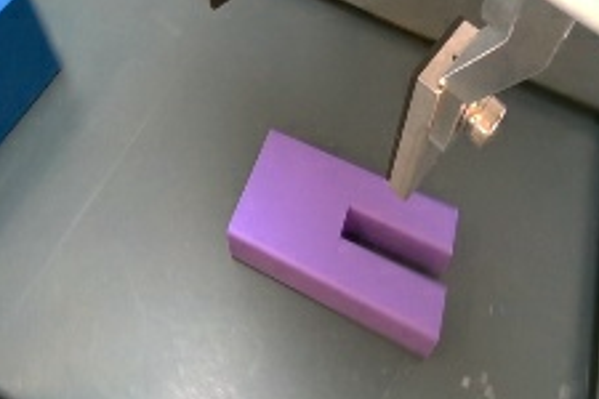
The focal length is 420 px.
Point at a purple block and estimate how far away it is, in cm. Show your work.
Location: (331, 230)
Edge pixels: (244, 198), (434, 280)
Span in the image = √((434 - 244)² + (280 - 198)²) = 207 px
Actual span ≈ 10.0 cm
Distance from the camera = focal length · actual span / span in the image = 420 · 10.0 / 207 = 20.3 cm
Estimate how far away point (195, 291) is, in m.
0.203
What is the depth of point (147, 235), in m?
0.217
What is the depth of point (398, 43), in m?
0.284
